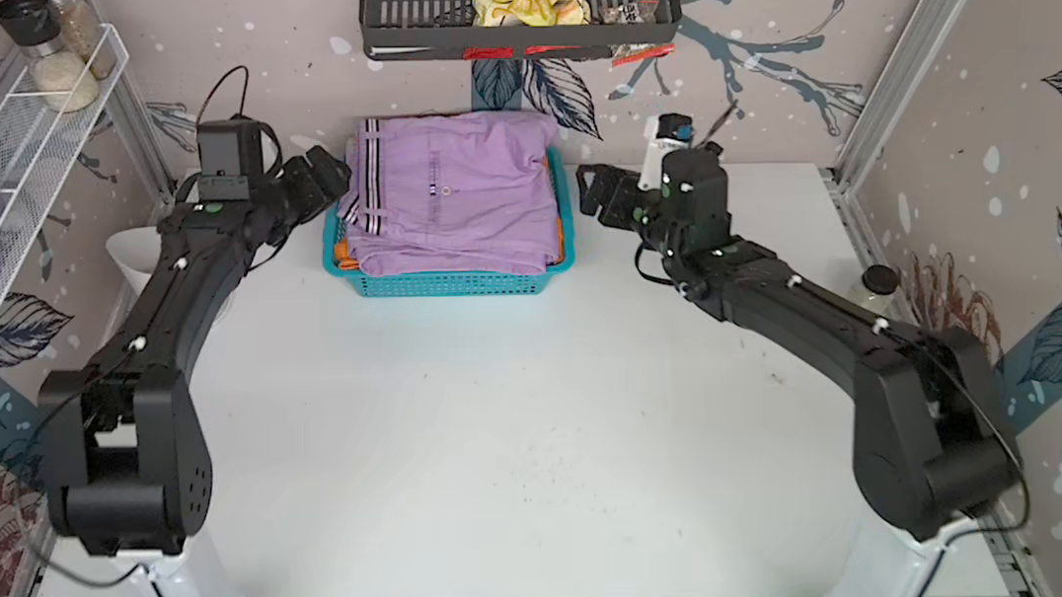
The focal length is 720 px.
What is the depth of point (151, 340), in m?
0.53
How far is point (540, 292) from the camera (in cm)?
106.3
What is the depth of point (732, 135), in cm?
124.4
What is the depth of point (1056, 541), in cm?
84.0
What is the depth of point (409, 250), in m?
0.97
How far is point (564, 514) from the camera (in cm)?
87.7
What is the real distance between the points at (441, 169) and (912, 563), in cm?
73.0
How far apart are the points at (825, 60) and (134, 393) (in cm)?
109.2
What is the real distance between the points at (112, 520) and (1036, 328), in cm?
100.4
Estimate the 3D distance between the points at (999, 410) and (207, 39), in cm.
104.9
